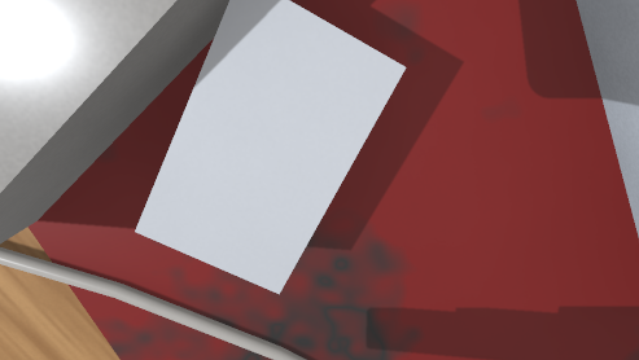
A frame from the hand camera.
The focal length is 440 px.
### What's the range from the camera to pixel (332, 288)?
4.3 in

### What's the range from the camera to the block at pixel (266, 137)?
3.0 in

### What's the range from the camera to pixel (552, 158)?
3.8 in

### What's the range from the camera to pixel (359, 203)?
4.0 in

